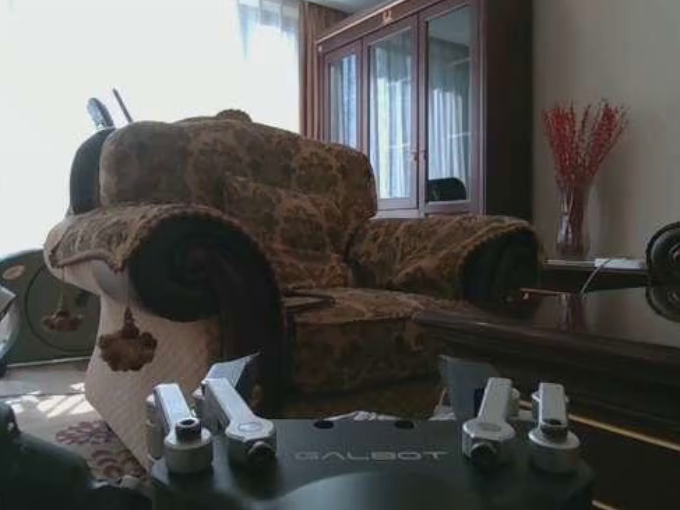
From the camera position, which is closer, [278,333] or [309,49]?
[278,333]

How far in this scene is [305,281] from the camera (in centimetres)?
156.5

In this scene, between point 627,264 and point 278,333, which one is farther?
point 627,264

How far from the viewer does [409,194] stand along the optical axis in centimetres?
320.8

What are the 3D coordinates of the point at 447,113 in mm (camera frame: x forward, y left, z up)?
(2956, -580, 765)

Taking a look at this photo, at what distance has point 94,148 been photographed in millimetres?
1570

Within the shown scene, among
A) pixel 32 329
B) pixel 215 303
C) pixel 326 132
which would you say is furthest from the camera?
pixel 326 132

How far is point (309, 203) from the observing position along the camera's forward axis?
5.652 feet

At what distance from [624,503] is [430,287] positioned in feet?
3.021

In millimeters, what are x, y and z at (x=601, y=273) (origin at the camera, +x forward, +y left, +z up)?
(1812, -858, -59)

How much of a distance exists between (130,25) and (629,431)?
3486 millimetres

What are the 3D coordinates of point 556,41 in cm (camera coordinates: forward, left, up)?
(281.6, -111.7, 110.6)

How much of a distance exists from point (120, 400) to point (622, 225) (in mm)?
2273

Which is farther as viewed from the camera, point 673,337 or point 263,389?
point 263,389

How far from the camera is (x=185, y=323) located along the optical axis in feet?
3.493

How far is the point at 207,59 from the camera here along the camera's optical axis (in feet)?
11.588

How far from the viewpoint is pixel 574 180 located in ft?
8.438

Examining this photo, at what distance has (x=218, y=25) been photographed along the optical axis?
11.657ft

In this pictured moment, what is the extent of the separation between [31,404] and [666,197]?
2673 millimetres

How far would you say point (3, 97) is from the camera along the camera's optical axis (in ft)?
9.562

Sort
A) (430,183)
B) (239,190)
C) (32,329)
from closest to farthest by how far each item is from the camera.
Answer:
1. (239,190)
2. (32,329)
3. (430,183)

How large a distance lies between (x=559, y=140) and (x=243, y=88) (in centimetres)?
211.1

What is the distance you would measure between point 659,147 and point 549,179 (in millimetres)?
556
